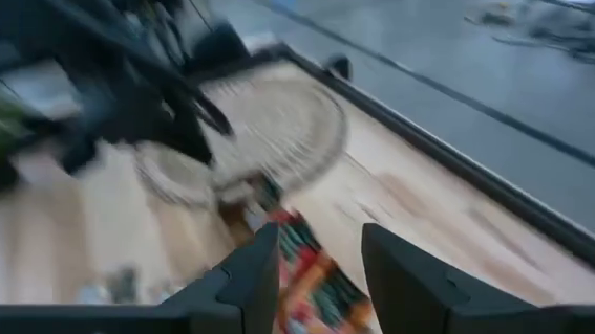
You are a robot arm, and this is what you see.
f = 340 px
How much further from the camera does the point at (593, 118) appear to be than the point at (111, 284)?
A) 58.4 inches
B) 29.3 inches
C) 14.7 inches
A
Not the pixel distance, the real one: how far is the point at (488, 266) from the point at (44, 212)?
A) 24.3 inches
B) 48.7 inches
A
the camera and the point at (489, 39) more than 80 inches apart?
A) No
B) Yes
B
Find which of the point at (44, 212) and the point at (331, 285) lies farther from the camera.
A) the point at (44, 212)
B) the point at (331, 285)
A
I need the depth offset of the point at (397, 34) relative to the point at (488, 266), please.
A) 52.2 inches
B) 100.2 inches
B
